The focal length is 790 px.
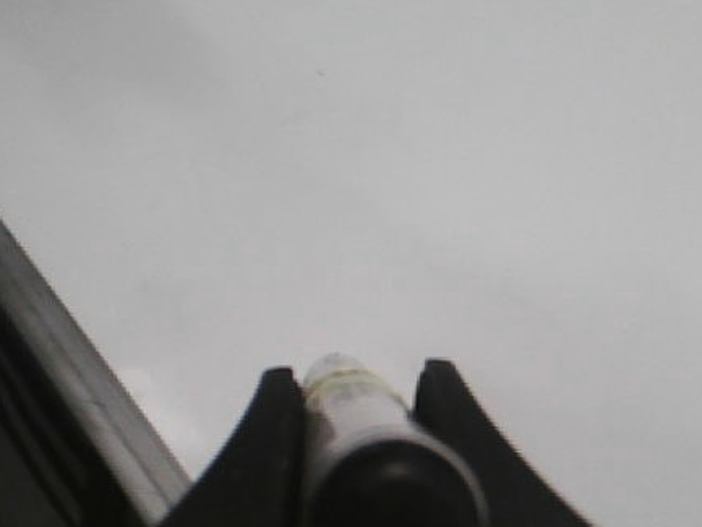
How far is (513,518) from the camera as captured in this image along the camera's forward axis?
0.077m

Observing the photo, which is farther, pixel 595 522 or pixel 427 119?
pixel 427 119

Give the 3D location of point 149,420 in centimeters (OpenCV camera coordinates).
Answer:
(-7.5, 5.9, 30.5)

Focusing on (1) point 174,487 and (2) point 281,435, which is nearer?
(2) point 281,435

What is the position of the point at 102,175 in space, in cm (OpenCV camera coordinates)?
(-11.5, -4.1, 36.8)

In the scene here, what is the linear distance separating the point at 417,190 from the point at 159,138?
13.0 cm

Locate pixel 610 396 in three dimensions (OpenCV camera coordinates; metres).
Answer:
(0.085, 0.043, 0.262)

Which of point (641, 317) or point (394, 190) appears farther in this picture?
point (394, 190)

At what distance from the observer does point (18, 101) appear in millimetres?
407

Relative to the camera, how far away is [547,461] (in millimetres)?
261

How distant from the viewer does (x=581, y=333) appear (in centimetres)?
27.3

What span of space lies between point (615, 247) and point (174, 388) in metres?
0.172

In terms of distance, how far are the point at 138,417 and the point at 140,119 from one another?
145 millimetres

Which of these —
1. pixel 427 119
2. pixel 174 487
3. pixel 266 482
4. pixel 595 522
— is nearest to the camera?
pixel 266 482

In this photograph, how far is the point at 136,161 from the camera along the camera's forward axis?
36.5 cm

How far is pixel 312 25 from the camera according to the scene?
36.7 centimetres

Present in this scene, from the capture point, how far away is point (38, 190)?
1.234ft

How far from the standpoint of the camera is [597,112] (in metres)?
0.303

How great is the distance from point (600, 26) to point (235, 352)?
196 millimetres

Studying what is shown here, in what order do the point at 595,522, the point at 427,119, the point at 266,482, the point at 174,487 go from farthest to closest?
the point at 427,119
the point at 174,487
the point at 595,522
the point at 266,482

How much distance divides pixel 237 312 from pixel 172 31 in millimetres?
163

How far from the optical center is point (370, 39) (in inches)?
13.87

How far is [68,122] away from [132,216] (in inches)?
2.93
